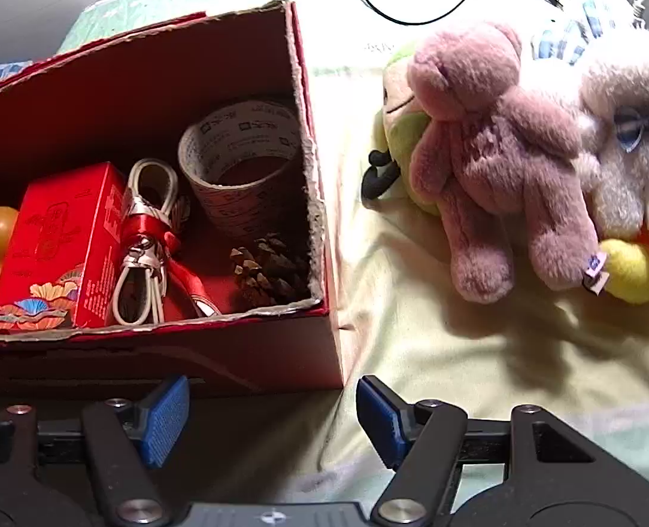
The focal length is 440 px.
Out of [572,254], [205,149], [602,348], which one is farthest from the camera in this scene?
[205,149]

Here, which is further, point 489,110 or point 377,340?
point 377,340

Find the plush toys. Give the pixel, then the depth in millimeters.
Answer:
(546, 167), 200 millimeters

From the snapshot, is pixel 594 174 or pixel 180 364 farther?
pixel 594 174

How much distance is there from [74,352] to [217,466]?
0.401ft

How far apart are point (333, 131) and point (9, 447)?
311 mm

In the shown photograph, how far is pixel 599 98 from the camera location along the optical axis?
201 millimetres

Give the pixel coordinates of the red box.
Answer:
(325,221)

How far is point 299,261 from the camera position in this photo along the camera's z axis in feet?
0.786

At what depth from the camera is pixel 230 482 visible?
0.230 meters

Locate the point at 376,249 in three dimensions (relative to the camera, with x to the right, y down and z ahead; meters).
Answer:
(0.034, -0.009, 0.286)

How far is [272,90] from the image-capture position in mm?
280

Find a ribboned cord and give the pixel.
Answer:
[145,244]

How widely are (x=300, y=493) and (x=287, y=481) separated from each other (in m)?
0.011

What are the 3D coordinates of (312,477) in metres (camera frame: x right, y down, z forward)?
(-0.004, 0.119, 0.229)

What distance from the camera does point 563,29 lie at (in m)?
0.246

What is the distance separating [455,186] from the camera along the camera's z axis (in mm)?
239

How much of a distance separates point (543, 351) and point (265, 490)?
0.184 m

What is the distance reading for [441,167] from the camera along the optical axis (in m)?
0.237

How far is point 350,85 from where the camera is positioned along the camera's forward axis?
359 millimetres
